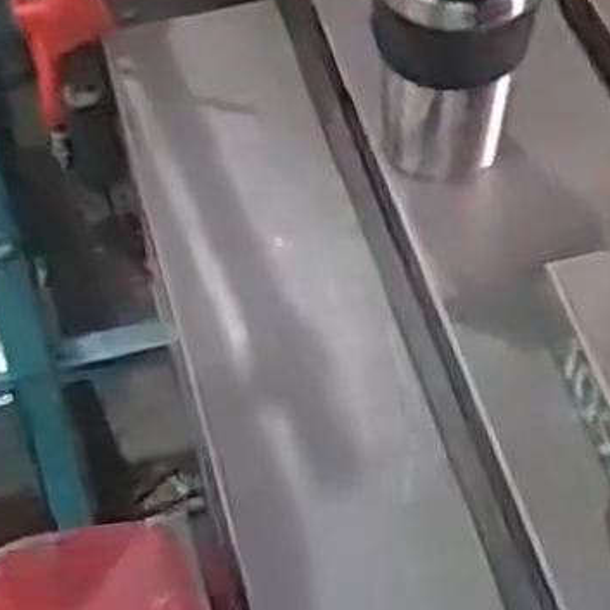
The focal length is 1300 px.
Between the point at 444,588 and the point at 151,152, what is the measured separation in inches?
12.07

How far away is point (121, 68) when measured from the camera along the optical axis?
0.783m

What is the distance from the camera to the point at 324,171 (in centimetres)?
74.2

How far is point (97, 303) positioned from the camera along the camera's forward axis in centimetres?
108.6

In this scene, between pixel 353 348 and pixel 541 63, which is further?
pixel 541 63

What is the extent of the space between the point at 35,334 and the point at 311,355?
0.449 metres

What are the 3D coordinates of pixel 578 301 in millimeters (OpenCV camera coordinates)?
(135, -2, 649)

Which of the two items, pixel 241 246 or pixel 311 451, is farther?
pixel 241 246

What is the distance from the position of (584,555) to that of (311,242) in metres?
0.218

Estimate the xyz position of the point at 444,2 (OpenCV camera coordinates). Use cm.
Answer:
(6.8, -14.7, 63.4)

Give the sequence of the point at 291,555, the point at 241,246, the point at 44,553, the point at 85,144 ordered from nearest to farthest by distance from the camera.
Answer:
the point at 44,553
the point at 291,555
the point at 241,246
the point at 85,144

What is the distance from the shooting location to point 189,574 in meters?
0.591

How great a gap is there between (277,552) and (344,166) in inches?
9.08

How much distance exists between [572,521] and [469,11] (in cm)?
25.2

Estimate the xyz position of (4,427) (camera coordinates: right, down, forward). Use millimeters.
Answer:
(-244, 100, 1054)

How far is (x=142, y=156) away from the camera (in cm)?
76.1

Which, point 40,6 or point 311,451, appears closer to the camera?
point 311,451

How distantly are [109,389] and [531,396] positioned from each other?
1.642 ft

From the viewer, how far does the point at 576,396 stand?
2.104ft

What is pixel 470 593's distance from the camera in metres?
0.616

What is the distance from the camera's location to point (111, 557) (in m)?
0.583

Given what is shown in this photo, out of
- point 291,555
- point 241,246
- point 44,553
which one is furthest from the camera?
point 241,246

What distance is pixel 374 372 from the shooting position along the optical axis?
66.8 cm
